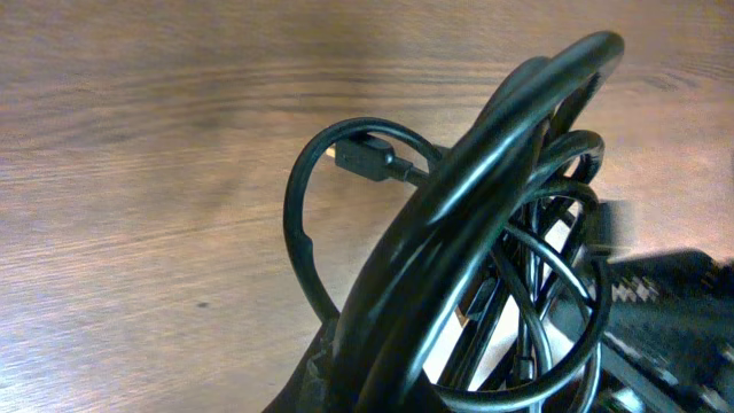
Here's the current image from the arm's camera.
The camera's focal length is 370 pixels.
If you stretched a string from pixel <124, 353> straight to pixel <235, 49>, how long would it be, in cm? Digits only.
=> 21.2
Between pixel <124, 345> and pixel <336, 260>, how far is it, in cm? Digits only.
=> 15.1
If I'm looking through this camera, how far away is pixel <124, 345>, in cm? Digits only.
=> 24.1
